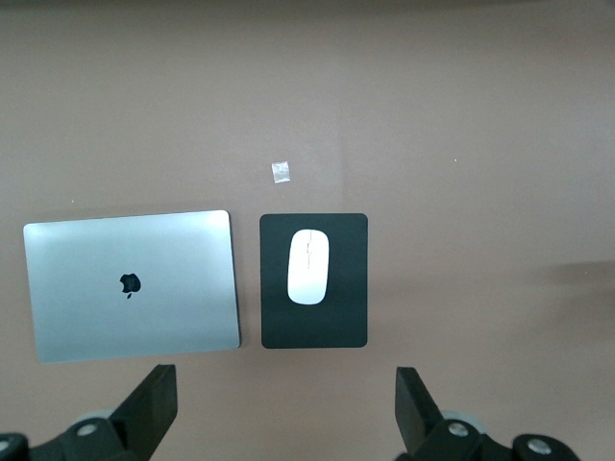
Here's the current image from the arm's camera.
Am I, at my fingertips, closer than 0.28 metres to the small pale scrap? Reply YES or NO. NO
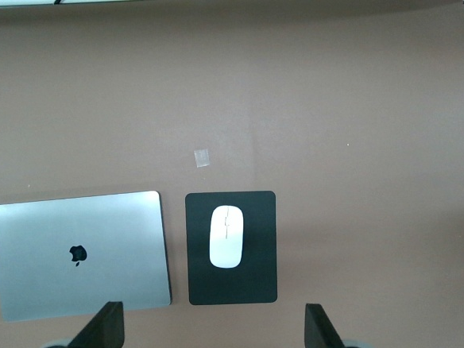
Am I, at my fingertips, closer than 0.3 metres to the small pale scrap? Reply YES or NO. NO
